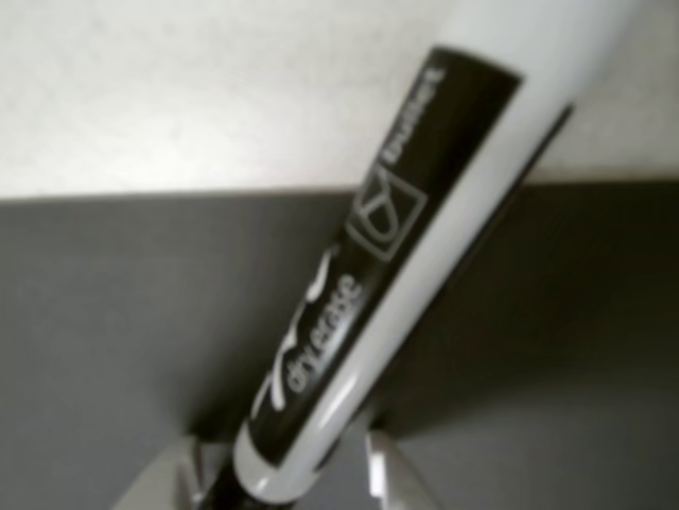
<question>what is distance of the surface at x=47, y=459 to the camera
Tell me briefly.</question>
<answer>Approximately 95 mm.</answer>
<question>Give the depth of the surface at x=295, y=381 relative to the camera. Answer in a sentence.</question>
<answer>Its depth is about 69 mm.</answer>
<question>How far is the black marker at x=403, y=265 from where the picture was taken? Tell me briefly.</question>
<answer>Depth: 57 mm.</answer>
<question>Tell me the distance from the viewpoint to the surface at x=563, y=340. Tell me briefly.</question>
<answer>Depth: 79 mm.</answer>
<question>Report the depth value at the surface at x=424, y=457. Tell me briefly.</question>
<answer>Close to 95 mm.</answer>
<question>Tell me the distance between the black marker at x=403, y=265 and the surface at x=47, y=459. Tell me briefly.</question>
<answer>Close to 107 mm.</answer>
